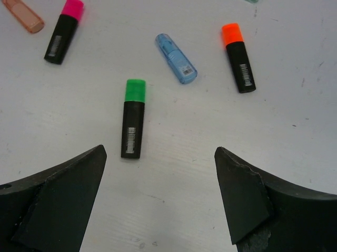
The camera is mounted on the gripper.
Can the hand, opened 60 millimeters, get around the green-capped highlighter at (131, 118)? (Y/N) Y
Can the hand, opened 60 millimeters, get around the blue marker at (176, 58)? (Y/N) Y
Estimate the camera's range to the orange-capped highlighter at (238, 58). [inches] roughly 11.2 inches
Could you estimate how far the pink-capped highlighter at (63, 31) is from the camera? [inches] roughly 11.5 inches
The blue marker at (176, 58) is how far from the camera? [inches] roughly 11.2 inches
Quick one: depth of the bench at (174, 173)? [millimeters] roughly 259 millimeters
